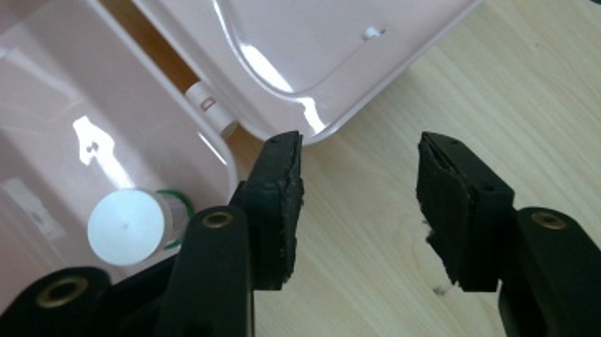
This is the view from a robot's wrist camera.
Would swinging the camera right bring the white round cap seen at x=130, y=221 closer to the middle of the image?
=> no
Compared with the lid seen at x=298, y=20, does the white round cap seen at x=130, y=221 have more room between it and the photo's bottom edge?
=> no
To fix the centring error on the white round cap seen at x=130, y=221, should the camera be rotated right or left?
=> left
